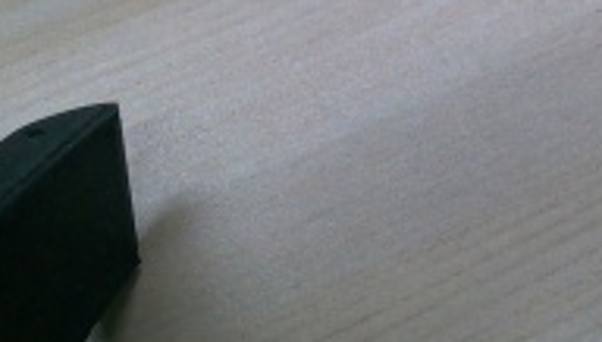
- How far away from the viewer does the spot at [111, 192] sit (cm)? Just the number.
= 8.6
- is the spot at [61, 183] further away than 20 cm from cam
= No.
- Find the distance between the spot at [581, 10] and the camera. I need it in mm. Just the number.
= 110
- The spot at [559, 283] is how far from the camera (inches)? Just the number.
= 3.8
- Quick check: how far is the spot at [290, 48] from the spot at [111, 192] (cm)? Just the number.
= 4.3
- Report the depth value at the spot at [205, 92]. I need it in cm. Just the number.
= 11.4
